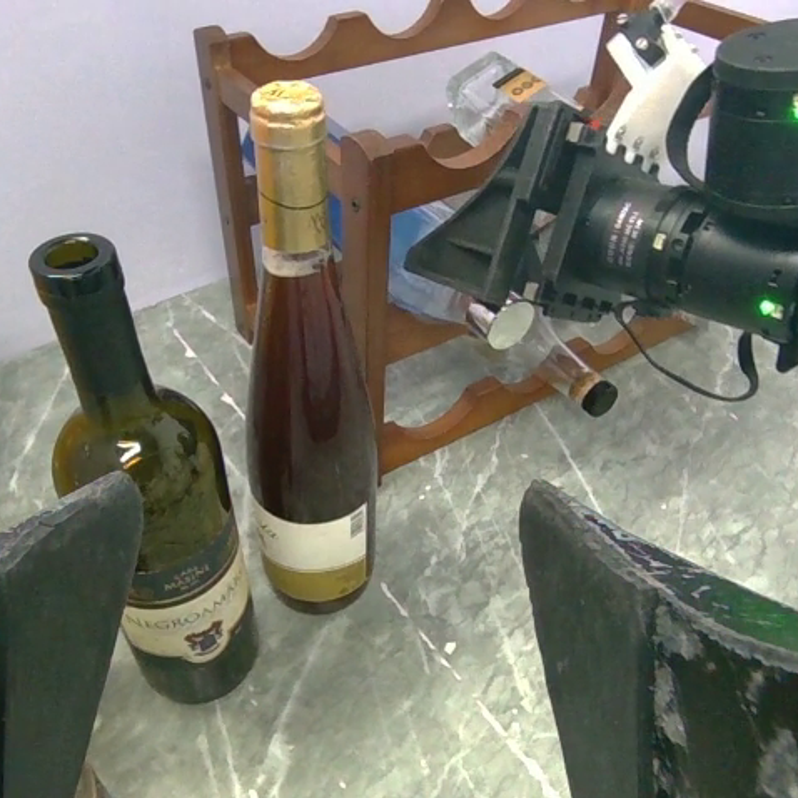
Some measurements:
Operator: How far forward until the jaws are level with the bottle at (139, 433)?
Options: 96mm | 162mm
Robot: 96mm
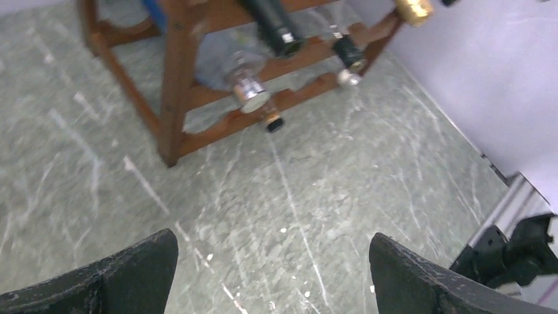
Operator: How far forward until the jaws are level with the rack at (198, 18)?
Options: 197mm | 131mm
Robot: 197mm
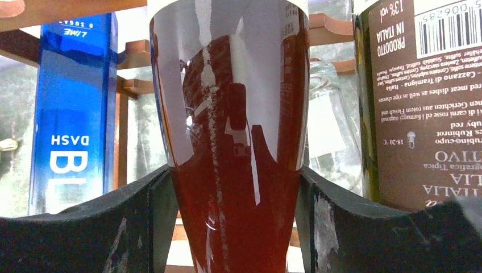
Operator: How far forward until the jaws are level with the bottle at (73, 153)?
Options: 82mm | 200mm | 128mm | 52mm
Robot: 52mm
